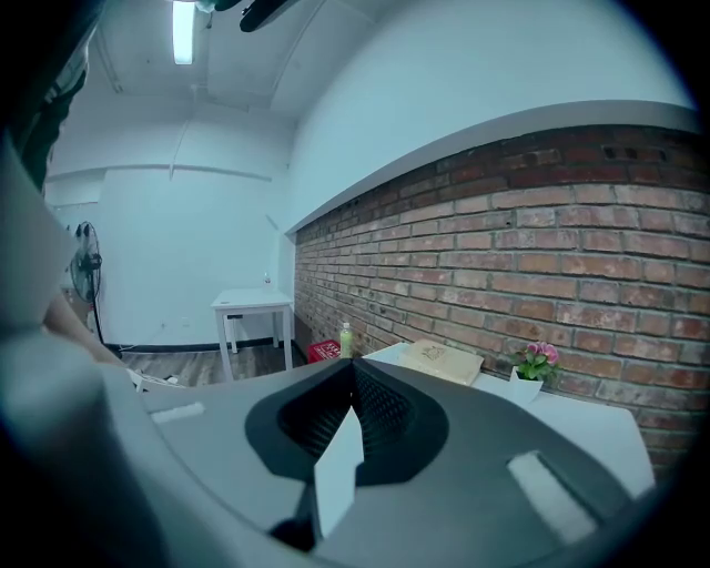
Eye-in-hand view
distance from camera to pixel (455, 269) in meters? Answer in JSON.
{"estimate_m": 0.49}
Not the pixel distance, the real one: how far is pixel (233, 143) from pixel (271, 298) in meters? Answer in JSON.
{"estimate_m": 2.04}
What's the depth to pixel (233, 143) in meters? Answer in JSON.
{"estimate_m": 1.47}
distance pixel (275, 273) and pixel (455, 269)
Give it in meters. Answer in JSON.
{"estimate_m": 1.99}
